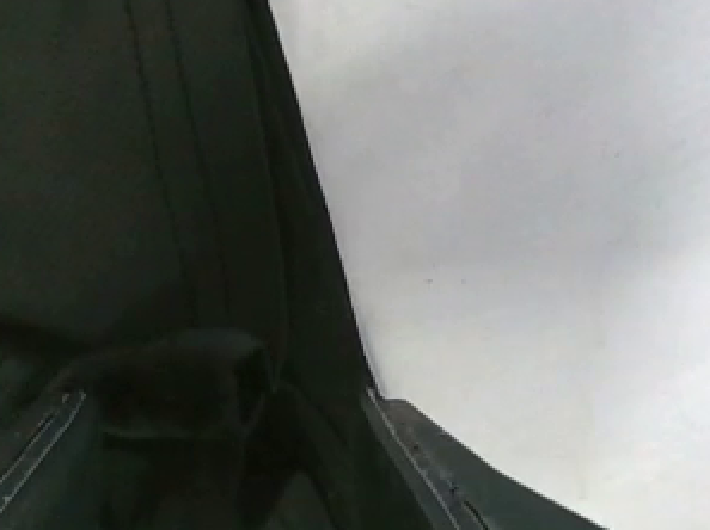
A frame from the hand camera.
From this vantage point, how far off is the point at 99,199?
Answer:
About 16.5 centimetres
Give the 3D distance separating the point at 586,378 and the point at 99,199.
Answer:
About 10.0 centimetres
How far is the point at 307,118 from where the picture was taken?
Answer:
About 16.6 centimetres
